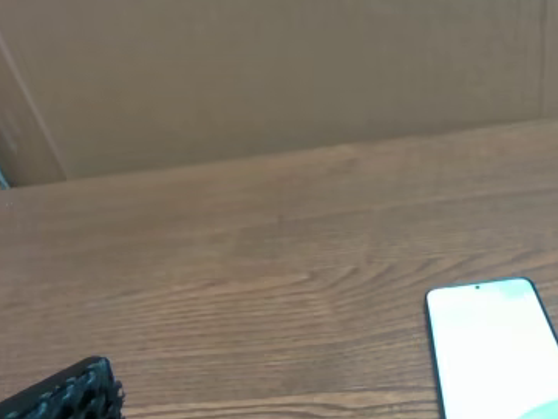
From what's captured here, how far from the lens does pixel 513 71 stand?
21.19 inches

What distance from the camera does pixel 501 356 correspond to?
0.911 ft

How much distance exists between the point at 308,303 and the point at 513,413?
16.9 centimetres

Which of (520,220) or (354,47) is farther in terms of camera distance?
(354,47)

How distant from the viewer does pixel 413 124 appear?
59.9 centimetres

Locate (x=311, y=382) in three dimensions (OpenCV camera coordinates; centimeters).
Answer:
(2.1, 10.7, 31.1)

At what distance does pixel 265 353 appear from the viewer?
0.344 m

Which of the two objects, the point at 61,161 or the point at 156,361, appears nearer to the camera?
the point at 156,361

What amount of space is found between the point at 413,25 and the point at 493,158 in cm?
17.4

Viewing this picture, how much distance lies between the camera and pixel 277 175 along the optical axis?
587 millimetres

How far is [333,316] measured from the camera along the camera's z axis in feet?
1.172

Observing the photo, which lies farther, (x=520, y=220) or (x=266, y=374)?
(x=520, y=220)

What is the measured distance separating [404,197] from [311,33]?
227mm

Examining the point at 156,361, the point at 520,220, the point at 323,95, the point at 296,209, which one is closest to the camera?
the point at 156,361

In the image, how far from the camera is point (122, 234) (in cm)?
54.9

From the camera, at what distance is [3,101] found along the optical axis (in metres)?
0.722

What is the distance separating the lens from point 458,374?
275mm

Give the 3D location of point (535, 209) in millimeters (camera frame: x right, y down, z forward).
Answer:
(222, 0, 406)

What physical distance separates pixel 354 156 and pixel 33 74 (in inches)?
16.65

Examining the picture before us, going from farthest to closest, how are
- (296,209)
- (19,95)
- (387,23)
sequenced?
(19,95) > (387,23) > (296,209)

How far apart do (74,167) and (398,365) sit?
23.09 inches

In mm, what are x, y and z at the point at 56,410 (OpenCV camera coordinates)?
(-34, 31, 85)

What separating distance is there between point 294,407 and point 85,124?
0.535 metres
